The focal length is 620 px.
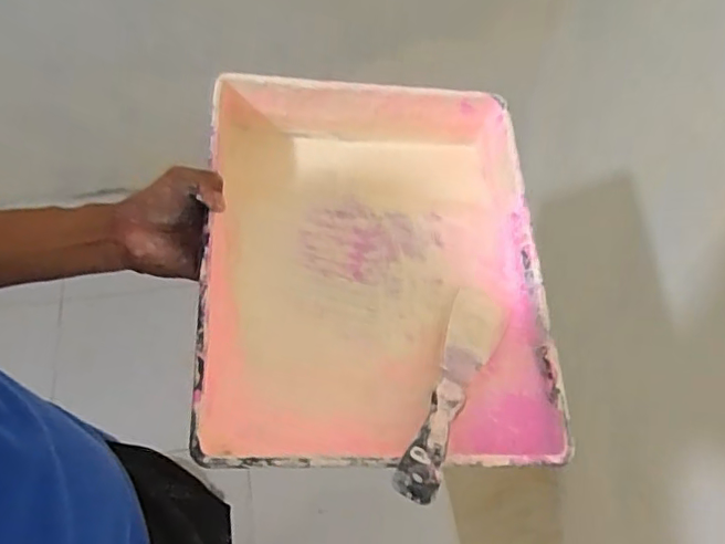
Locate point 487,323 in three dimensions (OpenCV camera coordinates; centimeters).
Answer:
(10.7, 4.4, 53.4)

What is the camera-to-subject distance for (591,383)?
3.538 feet

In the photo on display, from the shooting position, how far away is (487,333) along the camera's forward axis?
52.6cm

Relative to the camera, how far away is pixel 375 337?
0.52 metres

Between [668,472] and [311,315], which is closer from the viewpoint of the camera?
[311,315]

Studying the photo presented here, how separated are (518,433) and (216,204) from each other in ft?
0.99

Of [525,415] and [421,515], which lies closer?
[525,415]

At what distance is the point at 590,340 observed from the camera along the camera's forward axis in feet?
3.54

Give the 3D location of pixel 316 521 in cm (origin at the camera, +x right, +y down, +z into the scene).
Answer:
(-9.1, 49.6, 124.2)

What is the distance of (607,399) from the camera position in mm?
1047

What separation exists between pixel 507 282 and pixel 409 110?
0.19 metres

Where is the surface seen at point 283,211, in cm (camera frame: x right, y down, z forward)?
(-7.2, -5.5, 57.2)

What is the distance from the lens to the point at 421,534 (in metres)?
1.22

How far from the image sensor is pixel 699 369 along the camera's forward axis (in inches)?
34.51

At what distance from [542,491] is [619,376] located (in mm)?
453

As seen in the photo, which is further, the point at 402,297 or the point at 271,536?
the point at 271,536

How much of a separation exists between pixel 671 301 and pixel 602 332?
0.15m

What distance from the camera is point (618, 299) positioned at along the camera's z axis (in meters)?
1.02

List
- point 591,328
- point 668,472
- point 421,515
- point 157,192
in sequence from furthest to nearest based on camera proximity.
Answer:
1. point 421,515
2. point 591,328
3. point 668,472
4. point 157,192

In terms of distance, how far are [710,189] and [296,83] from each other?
0.57 metres

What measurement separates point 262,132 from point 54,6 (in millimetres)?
731

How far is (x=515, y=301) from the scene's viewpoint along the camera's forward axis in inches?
21.73

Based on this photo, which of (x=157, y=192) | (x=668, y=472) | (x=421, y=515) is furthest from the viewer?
(x=421, y=515)
